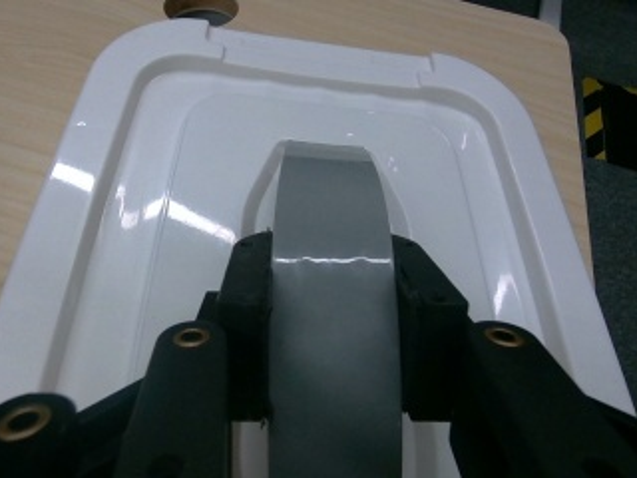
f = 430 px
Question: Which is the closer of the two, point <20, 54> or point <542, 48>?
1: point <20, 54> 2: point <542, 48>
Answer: 1

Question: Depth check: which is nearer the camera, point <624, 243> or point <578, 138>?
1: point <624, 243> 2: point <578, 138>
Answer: 2

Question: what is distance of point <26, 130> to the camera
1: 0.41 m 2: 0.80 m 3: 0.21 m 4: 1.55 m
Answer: 3

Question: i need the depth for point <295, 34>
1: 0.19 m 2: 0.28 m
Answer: 2

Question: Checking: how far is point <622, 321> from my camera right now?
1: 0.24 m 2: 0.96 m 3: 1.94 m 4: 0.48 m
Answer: 2

